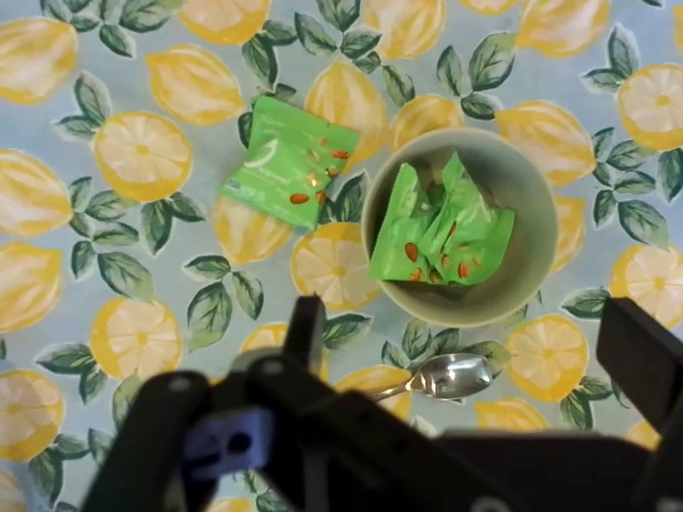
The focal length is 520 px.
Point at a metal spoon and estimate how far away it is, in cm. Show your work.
Position in the image: (453, 375)
Opposite edges: (429, 358), (430, 396)
Size in the image = √((430 − 429)² + (396 − 358)²) = 38 px
Real size ≈ 3.3 cm
Depth = focal length × real size ÷ size in the image = 520 × 3.3 ÷ 38 = 45.2 cm
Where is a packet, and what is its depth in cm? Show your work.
Position in the image: (302, 146)
Opposite edges: (267, 214), (310, 114)
Size in the image = √((310 − 267)² + (214 − 114)²) = 109 px
Real size ≈ 9.1 cm
Depth = focal length × real size ÷ size in the image = 520 × 9.1 ÷ 109 = 43.4 cm
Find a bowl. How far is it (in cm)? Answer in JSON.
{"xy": [457, 306], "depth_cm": 40.6}
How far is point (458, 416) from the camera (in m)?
0.442
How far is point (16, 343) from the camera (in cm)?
42.6
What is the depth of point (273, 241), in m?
0.436
